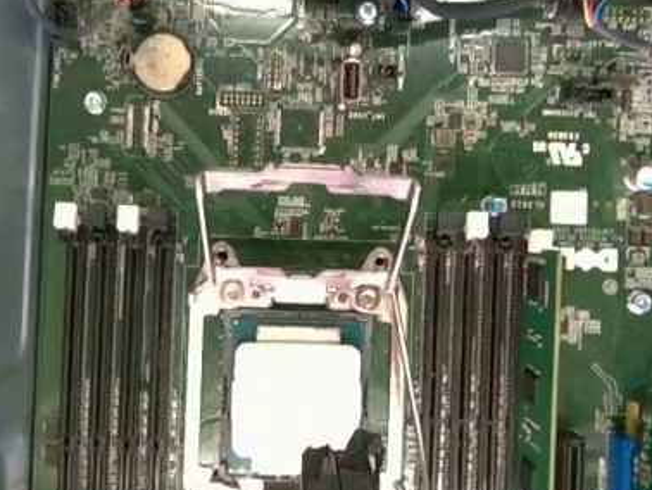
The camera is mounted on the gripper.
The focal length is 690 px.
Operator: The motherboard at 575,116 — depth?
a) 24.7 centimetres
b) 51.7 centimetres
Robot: a
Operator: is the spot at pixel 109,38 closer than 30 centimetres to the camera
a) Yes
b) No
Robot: a
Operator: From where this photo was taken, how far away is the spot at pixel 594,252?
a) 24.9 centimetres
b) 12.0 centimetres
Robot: a
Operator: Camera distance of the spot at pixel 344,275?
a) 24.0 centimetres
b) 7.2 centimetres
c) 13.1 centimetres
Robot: a
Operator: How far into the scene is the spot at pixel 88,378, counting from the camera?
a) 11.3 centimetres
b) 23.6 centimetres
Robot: b
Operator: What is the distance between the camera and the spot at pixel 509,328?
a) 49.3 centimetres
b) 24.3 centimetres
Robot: b
